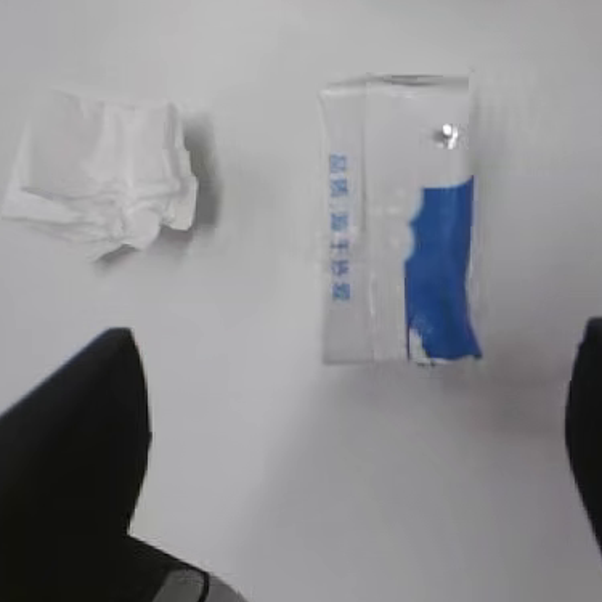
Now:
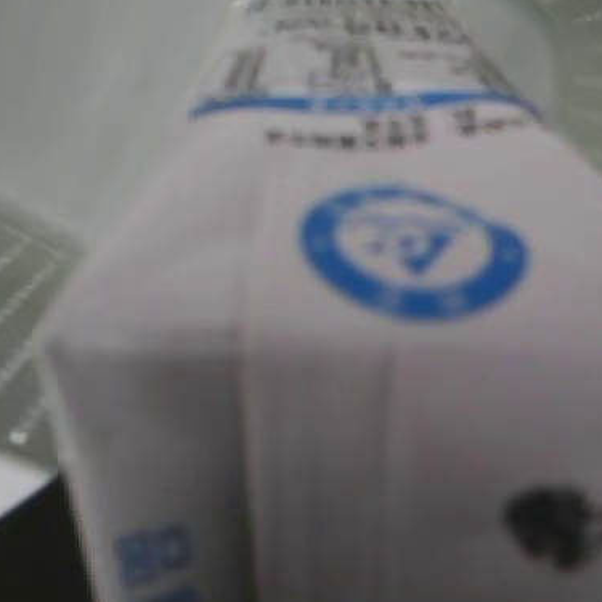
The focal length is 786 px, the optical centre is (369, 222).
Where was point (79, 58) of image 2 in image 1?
out of view
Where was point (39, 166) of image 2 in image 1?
out of view
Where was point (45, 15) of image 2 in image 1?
out of view
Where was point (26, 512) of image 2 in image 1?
on the gripper
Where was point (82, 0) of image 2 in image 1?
out of view
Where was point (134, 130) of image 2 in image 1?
out of view
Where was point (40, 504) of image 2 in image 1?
on the gripper
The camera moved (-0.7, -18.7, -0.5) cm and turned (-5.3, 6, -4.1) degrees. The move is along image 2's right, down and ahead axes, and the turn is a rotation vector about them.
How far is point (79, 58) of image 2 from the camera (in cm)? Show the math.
Same point in image 1: out of view, so can't triangulate
Depth ≈ 22.3 cm
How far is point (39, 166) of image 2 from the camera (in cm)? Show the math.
Same point in image 1: out of view, so can't triangulate
Depth ≈ 22.9 cm
